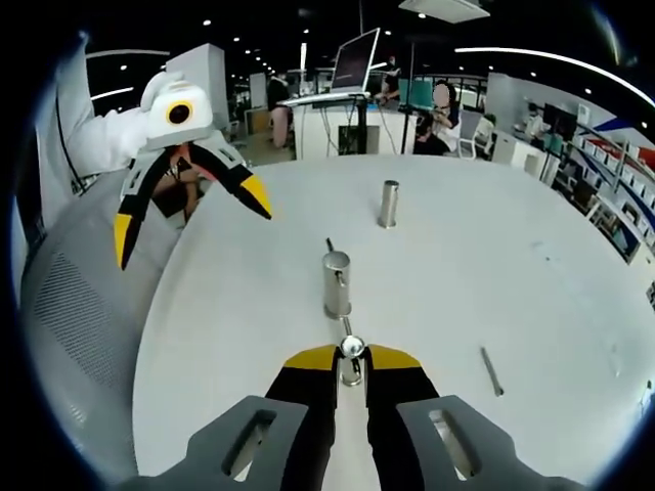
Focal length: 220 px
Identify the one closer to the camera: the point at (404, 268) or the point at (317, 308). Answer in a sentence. Depth-wise, of the point at (404, 268) and the point at (317, 308), the nearer is the point at (317, 308).
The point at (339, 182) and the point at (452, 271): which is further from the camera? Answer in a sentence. Of the point at (339, 182) and the point at (452, 271), the more remote from the camera is the point at (339, 182).
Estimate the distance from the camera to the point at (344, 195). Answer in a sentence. In camera coordinates, the point at (344, 195) has a depth of 370 mm.
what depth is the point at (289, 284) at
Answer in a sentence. The z-distance from the camera to the point at (289, 284) is 220 mm.
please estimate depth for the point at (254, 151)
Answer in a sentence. From the viewpoint of this photo, the point at (254, 151) is 3374 mm away.
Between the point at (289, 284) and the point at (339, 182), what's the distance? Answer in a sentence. The actual distance between the point at (289, 284) and the point at (339, 182) is close to 262 mm.
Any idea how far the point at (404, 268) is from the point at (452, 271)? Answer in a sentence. Taking depth into account, the point at (404, 268) and the point at (452, 271) are 60 mm apart.
